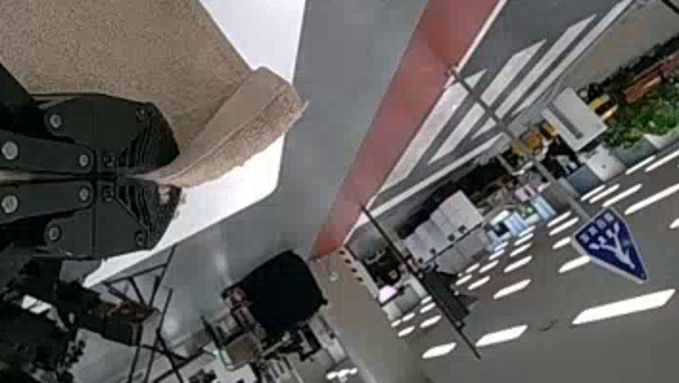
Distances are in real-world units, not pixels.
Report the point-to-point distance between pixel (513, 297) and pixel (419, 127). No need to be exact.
16 feet
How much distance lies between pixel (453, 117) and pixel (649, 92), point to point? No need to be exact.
22 feet
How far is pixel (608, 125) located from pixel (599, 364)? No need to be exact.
21 feet
